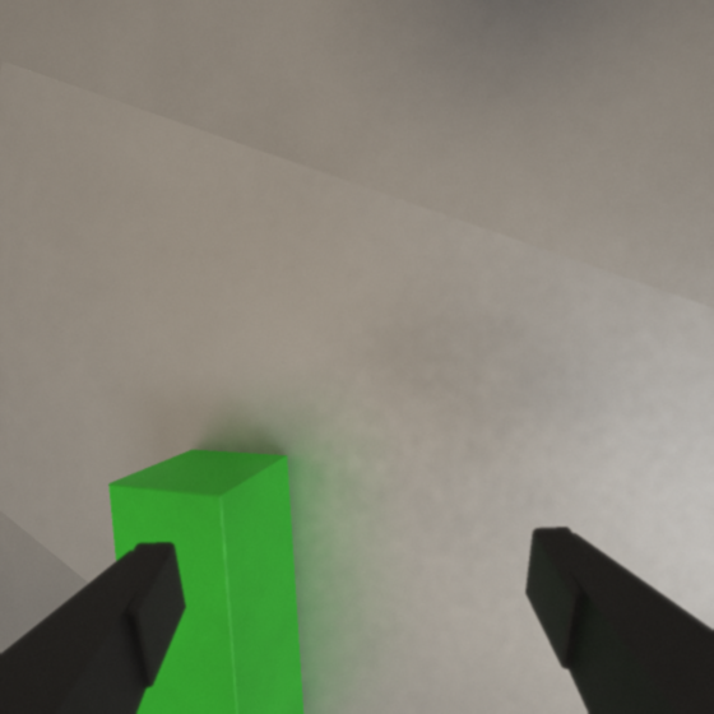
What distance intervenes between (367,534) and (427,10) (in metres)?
0.185

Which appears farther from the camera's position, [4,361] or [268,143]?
[4,361]

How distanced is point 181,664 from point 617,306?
0.603 feet

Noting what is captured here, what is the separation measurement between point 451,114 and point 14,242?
22.2cm

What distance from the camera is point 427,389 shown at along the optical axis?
5.89 inches

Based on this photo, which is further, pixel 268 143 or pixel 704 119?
pixel 268 143

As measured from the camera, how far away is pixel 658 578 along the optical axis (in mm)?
130

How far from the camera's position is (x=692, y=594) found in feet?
0.418

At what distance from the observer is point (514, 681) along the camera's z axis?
0.148 metres

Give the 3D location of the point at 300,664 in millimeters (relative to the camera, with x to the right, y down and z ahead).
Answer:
(-24, 129, 177)

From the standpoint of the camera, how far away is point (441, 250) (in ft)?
0.472

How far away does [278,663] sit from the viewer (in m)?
0.161

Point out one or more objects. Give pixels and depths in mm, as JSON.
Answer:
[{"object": "block", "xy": [221, 579], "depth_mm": 134}]

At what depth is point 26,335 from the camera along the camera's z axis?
0.719 ft

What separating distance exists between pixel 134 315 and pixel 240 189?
0.077 m

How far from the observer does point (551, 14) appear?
0.418 feet

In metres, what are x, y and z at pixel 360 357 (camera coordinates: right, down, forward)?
(0.001, 0.000, 0.157)

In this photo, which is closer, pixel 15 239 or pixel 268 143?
pixel 268 143
